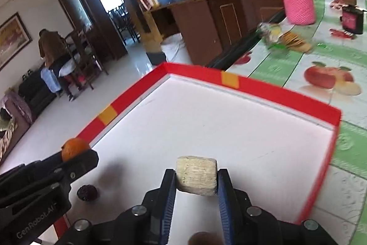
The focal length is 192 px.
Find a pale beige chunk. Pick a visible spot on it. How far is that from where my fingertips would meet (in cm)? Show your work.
Where the fingertips would meet: at (196, 180), depth ≈ 12.9 cm
Pale beige chunk: at (196, 180), depth ≈ 11.5 cm
Forward = object depth − fingertip depth = 11.5 − 12.9 = -1.4 cm
Right of the fingertips ≈ 0.0 cm
Down from the fingertips ≈ -0.4 cm
Straight-line distance = √(forward² + right² + down²) = √((-1.4)² + 0.0² + (-0.4)²) = 1.5 cm
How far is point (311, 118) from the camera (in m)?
0.170
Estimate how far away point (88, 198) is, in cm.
17.5
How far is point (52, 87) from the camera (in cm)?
276.7
